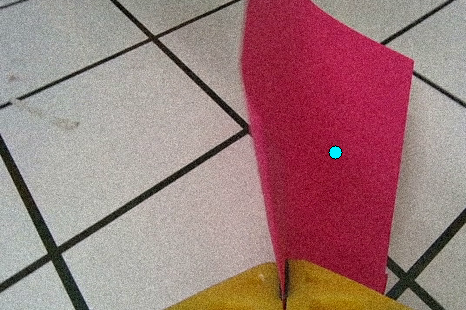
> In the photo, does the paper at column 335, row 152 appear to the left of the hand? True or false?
False
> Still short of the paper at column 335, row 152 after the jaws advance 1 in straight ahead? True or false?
True
